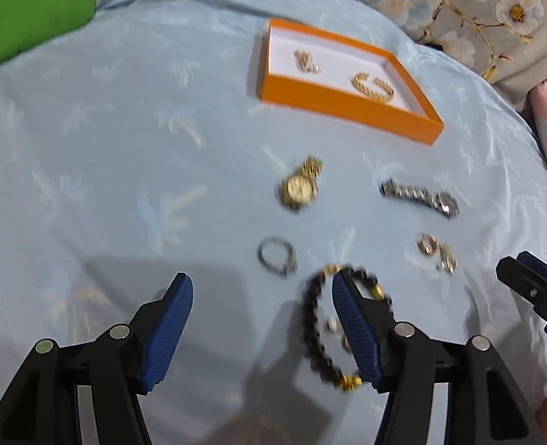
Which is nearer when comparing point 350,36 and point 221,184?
point 221,184

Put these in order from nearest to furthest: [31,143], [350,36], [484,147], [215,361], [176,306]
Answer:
[176,306] → [215,361] → [31,143] → [484,147] → [350,36]

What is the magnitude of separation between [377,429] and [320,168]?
177 mm

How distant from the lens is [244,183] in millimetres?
182

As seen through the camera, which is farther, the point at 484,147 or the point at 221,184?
the point at 484,147

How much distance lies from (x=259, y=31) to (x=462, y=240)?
0.393m

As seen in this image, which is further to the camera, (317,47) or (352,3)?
(352,3)

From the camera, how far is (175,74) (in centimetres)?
24.4

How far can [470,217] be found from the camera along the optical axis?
224 millimetres

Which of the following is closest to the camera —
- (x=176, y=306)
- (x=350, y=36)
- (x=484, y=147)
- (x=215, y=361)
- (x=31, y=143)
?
(x=176, y=306)

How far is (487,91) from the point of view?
491 millimetres

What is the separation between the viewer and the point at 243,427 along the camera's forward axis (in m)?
0.102

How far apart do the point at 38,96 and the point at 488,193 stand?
0.508 metres

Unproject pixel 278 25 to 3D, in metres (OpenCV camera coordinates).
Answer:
(0.010, -0.291, 0.340)

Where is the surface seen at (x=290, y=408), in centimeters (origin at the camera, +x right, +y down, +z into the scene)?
(0.9, 8.9, 11.1)

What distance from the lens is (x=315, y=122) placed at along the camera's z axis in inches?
9.57

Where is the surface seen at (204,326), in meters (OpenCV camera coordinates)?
(-0.033, 0.051, 0.125)

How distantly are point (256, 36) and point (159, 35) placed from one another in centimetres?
14.6

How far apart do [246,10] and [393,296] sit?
454mm

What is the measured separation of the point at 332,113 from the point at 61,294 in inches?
10.38

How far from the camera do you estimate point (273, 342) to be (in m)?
0.129

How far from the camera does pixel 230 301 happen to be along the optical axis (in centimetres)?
13.5

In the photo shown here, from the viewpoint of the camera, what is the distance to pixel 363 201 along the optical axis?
0.652ft
